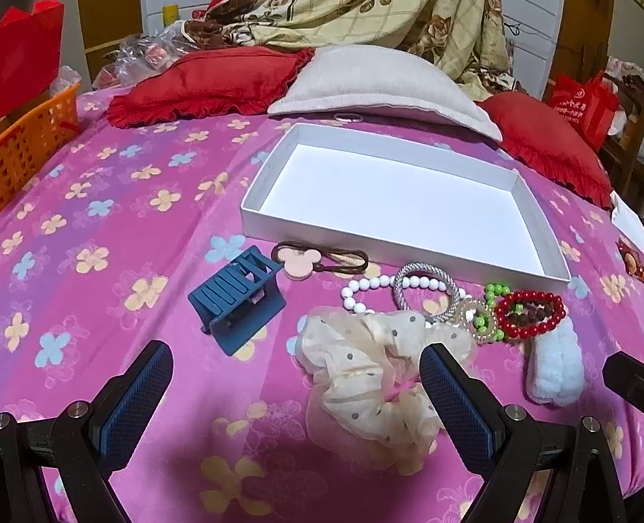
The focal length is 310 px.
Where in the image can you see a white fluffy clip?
(555,367)

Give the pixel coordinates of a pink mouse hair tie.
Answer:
(299, 260)

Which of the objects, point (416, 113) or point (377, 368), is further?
point (416, 113)

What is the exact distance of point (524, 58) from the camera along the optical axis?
0.930 m

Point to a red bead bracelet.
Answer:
[529, 312]

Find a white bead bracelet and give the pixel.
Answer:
[365, 287]

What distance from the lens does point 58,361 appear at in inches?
6.83

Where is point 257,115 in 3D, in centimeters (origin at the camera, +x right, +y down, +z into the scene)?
(-10.8, -25.6, 49.6)

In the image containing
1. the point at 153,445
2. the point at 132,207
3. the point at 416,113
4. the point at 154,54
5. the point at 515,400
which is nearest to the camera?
the point at 153,445

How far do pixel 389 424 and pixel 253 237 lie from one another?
200 millimetres

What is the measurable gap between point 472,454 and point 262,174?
0.301m

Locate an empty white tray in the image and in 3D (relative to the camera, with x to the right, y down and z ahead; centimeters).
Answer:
[533,208], at (27.9, -6.9, 33.7)

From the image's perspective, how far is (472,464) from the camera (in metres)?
0.066

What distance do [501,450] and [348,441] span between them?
0.126 metres

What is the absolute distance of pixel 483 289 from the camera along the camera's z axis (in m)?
0.267

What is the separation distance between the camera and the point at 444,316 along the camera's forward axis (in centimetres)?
23.5

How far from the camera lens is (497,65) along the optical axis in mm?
866

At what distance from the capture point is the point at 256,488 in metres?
0.145

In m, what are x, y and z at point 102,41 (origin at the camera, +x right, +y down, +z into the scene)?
(-0.922, -0.972, 0.844)

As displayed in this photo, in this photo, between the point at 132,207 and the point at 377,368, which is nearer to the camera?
the point at 377,368

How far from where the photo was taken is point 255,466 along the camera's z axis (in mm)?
155

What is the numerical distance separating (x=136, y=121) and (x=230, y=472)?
56.9cm

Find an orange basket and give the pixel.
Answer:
(9, 155)
